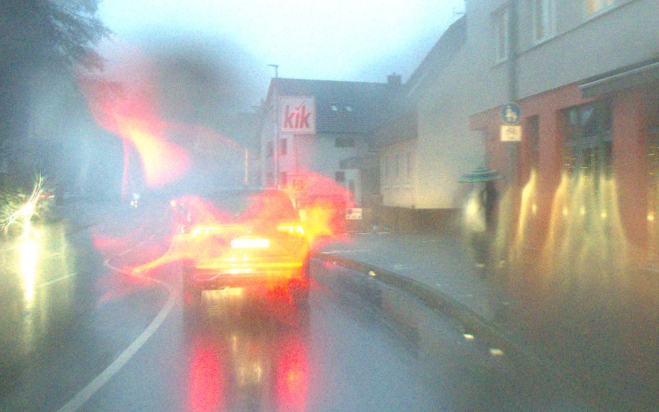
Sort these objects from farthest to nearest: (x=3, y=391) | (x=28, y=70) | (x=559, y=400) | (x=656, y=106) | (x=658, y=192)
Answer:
(x=28, y=70) → (x=656, y=106) → (x=658, y=192) → (x=3, y=391) → (x=559, y=400)

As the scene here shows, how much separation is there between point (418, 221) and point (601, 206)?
1772 cm

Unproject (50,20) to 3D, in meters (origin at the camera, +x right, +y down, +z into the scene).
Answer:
(-11.71, -7.45, 39.71)

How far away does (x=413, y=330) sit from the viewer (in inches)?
1369

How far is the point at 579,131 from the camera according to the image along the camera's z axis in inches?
714

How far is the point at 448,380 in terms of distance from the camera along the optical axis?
34.7 metres

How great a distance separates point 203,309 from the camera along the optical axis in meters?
12.4

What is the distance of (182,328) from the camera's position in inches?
487

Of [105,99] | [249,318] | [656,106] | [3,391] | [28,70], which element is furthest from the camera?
[105,99]

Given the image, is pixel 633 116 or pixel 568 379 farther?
pixel 633 116

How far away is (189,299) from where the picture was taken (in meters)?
12.4

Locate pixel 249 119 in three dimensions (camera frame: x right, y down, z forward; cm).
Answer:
(-107, -110, 1249)

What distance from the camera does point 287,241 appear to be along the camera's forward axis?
41.6ft

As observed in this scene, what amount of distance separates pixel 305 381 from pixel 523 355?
4.92 meters

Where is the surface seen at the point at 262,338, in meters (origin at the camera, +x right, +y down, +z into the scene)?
(-0.89, 1.69, 12.54)

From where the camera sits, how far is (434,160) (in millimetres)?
34734

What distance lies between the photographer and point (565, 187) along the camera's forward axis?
19145mm

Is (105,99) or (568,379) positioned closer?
(568,379)

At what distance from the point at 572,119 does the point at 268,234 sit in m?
9.03

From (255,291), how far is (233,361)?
0.93m

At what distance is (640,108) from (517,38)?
6.58m

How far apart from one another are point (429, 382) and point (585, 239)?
681 inches

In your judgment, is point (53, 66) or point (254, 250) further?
point (53, 66)
